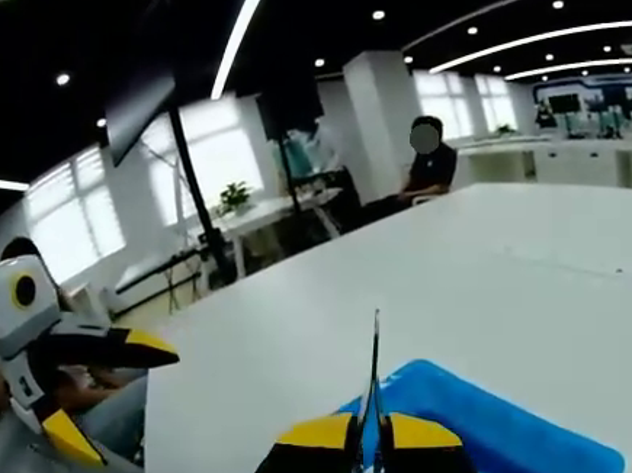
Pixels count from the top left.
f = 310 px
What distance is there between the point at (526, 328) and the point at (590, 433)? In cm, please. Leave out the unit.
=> 14.7
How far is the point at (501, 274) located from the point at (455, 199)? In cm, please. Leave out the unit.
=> 57.9
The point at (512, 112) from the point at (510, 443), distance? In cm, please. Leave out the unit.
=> 671.6
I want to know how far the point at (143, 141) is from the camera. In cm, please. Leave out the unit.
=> 350.7
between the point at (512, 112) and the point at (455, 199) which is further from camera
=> point at (512, 112)
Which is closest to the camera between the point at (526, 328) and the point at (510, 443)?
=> point at (510, 443)
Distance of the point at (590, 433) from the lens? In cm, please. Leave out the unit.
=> 11.3
